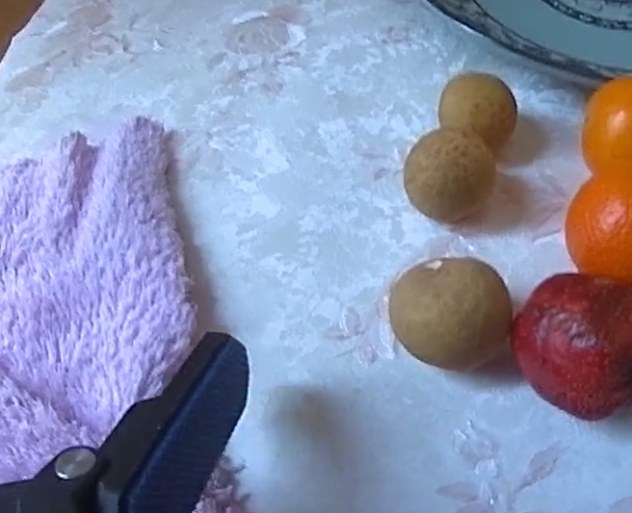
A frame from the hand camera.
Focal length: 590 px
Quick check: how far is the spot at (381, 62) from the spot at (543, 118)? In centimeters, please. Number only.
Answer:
6.0
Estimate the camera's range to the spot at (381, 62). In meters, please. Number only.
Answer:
0.196
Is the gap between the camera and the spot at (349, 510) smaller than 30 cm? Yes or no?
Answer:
Yes.
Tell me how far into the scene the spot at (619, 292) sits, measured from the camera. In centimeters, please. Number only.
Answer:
10.9
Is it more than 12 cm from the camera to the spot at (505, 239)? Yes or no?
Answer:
Yes.
